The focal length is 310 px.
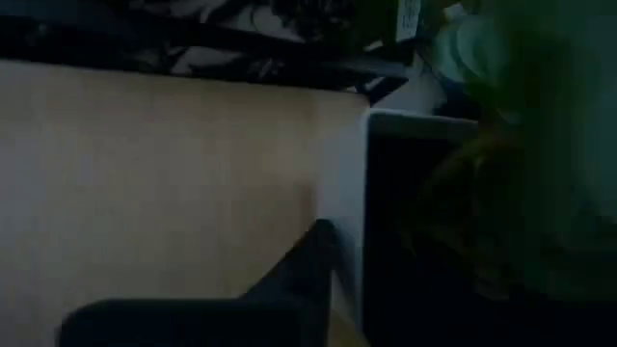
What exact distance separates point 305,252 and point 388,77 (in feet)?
0.430

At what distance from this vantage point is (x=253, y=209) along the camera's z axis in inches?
6.09

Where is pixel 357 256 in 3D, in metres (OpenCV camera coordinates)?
(0.012, 0.022, 0.084)

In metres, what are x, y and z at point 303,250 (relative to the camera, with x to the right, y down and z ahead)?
(-0.002, 0.018, 0.077)

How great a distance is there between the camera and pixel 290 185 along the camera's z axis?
16.3cm

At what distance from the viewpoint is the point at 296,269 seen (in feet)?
0.220

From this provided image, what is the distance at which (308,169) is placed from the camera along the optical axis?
6.60 inches

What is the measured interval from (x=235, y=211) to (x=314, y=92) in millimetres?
79

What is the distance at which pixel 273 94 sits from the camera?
0.167 metres

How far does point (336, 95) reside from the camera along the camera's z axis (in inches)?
7.14

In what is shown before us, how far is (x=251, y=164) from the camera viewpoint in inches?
6.16

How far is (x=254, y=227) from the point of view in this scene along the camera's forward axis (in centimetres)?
15.4
